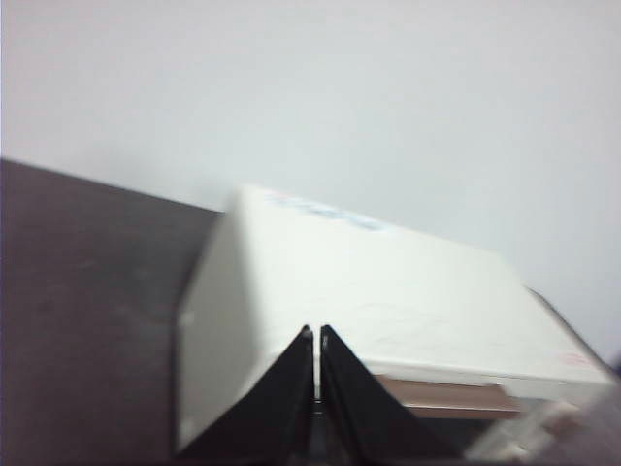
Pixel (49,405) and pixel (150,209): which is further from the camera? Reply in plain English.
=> For pixel (49,405) versus pixel (150,209), the deeper object is pixel (150,209).
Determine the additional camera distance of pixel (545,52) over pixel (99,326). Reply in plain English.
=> The difference in camera distance, pixel (545,52) minus pixel (99,326), is 244 mm.
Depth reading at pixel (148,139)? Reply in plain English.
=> Pixel (148,139) sits 670 mm from the camera.
